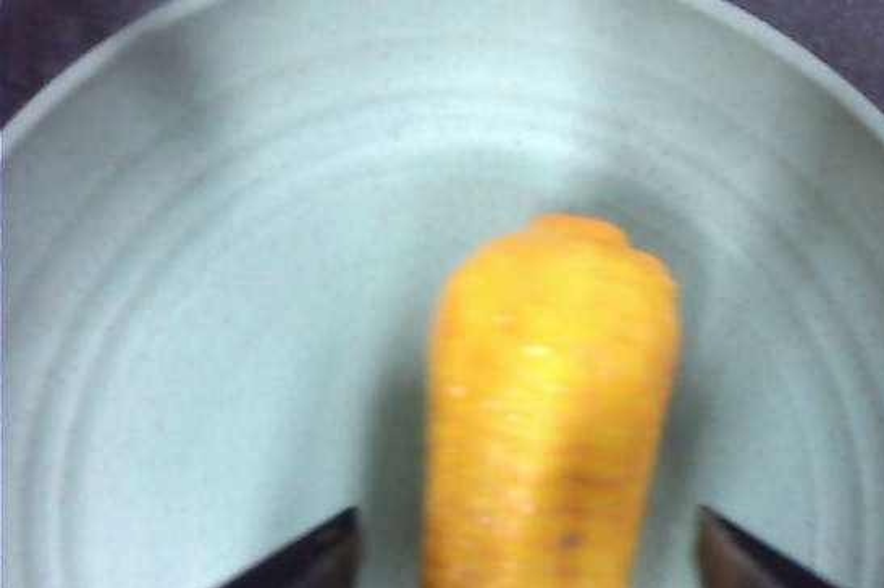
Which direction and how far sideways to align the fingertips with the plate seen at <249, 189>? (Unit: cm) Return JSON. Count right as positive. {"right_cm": -5.3}
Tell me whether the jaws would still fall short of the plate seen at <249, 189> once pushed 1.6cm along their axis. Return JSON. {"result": true}
